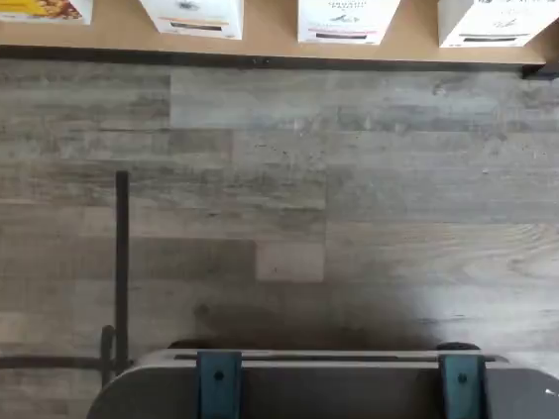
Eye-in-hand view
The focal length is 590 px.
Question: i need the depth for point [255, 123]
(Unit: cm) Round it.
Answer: Roughly 94 centimeters from the viewpoint.

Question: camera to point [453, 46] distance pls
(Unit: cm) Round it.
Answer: Estimated at 85 centimeters.

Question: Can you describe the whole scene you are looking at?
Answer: You are looking down at a floor of grey-brown wood-look planks. Several mostly white printed boxes stand on a tan shelf along the top, and a dark device with two teal parts fills the bottom edge. A thin black bar structure is visible on the left.

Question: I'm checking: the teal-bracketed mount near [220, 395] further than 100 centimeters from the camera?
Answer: No.

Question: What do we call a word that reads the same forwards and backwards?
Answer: Such a word is called a palindrome.

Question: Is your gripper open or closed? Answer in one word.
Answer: Open

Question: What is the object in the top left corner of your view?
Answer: It is a white box with a yellow and brown printed design, partly cut off by the edge.

